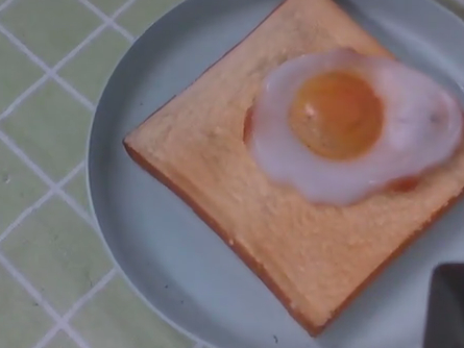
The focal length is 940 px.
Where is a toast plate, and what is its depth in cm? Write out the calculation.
Pixel: (194, 282)
Endpoints: (156, 310), (461, 21)
Span in pixels = sqrt((461 - 156)**2 + (310 - 21)**2) = 420 px
Real span ~ 18.4 cm
Distance = focal length * real span / span in pixels = 940 * 18.4 / 420 = 41.2 cm
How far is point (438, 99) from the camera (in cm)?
39.1
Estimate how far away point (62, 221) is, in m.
0.420
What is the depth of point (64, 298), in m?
0.404
